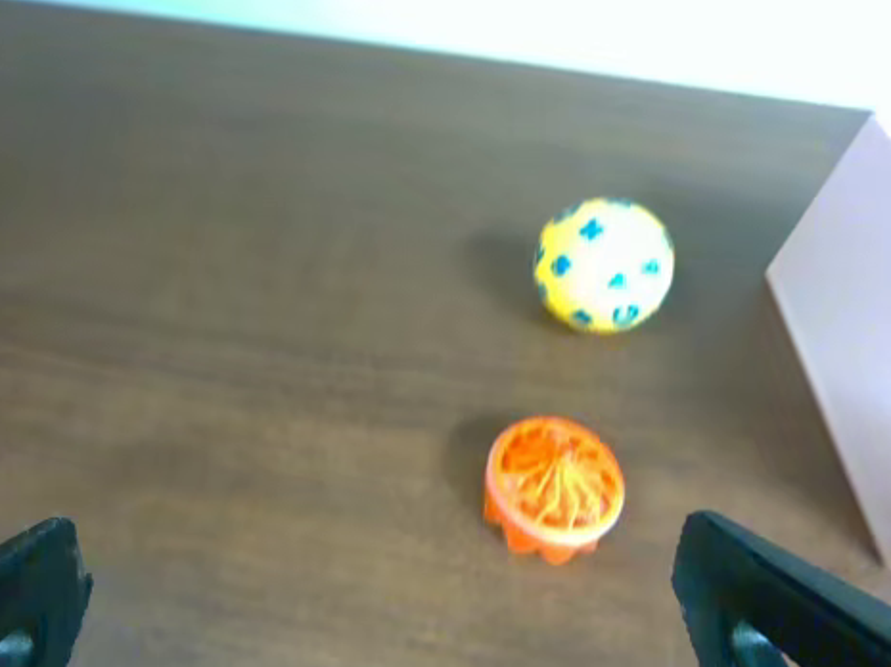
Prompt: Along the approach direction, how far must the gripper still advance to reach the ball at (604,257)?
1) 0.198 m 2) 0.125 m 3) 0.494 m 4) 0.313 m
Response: 1)

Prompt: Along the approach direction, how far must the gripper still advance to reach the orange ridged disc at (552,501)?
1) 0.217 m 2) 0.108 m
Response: 2)

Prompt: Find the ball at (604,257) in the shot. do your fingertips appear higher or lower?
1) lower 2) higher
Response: 1)

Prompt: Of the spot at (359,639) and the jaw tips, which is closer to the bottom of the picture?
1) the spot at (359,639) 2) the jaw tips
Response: 1)

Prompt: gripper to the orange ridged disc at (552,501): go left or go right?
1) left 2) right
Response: 2)

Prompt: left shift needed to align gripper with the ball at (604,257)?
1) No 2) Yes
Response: 1)

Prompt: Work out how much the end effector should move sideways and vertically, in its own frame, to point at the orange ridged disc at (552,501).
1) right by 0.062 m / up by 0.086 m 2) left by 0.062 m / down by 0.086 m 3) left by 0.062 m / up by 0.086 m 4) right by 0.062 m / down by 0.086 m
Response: 4)

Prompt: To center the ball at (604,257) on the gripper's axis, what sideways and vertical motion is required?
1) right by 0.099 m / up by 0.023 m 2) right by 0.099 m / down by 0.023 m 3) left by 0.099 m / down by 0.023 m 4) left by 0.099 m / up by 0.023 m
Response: 2)

